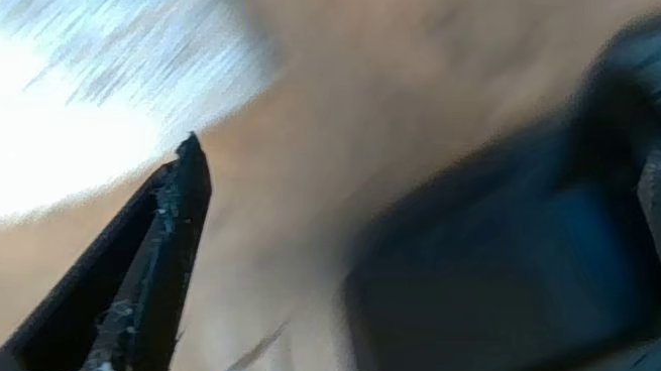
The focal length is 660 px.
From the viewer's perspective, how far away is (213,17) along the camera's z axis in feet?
0.902

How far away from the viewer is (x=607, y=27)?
40.5 cm

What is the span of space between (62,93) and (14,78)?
0.019m

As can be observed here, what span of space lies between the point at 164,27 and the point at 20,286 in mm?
279

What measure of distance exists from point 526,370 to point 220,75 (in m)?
0.209

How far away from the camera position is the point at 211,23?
0.276 metres

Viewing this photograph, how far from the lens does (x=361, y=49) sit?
348 mm

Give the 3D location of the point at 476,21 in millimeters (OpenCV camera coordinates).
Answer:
(82, -91, 360)

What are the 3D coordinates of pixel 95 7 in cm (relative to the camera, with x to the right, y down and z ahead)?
(-8.4, -6.4, 24.3)

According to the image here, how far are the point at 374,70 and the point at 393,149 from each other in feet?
0.342

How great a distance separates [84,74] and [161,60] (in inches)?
1.24

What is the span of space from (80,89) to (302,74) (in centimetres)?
11.4

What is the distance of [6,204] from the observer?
390 millimetres

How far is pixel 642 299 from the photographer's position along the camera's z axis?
305 mm

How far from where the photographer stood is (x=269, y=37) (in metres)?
0.309

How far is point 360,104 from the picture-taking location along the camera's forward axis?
1.309ft

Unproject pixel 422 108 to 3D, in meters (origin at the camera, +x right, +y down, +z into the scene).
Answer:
(0.061, -0.050, 0.425)

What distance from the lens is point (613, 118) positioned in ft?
1.229
